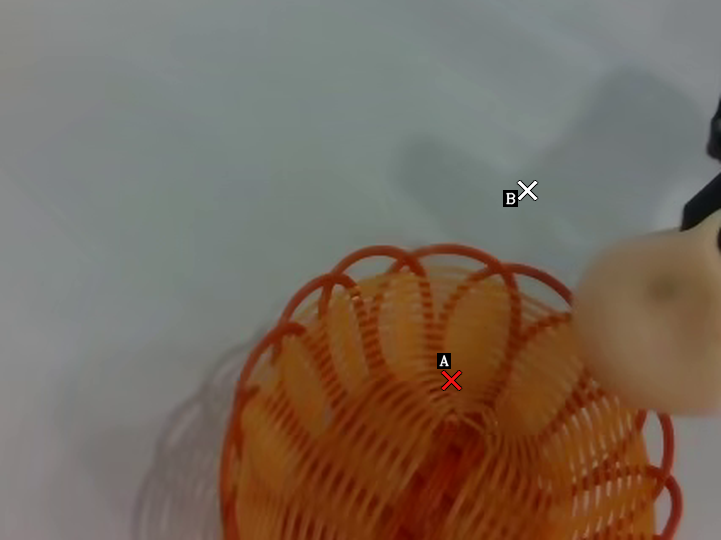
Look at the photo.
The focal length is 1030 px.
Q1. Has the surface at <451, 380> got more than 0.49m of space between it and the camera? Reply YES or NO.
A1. NO

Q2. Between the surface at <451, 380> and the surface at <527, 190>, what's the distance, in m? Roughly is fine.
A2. roughly 0.16m

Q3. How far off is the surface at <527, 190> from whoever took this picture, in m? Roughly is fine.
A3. roughly 0.49m

